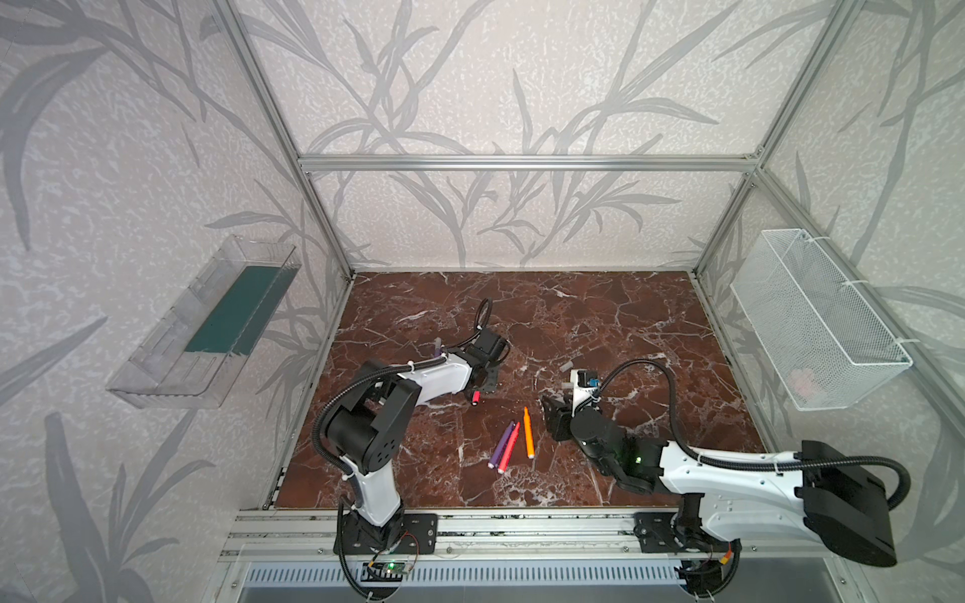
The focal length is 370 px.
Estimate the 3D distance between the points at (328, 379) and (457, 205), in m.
0.602
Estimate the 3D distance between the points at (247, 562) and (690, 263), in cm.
141.9
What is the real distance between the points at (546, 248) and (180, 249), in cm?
91.0
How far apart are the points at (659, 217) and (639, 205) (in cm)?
8.9
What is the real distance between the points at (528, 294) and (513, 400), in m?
0.365
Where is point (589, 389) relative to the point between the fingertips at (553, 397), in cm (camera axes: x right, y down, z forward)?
5.4, -4.4, -11.3
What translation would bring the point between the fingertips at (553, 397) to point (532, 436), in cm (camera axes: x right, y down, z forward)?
-4.3, 11.0, 6.5
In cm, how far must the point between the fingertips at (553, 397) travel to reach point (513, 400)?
16.3
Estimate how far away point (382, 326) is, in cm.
109.7
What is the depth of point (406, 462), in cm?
85.2
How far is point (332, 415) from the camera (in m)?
0.502
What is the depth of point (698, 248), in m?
1.223
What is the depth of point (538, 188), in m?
1.057
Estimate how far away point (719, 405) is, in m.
0.936
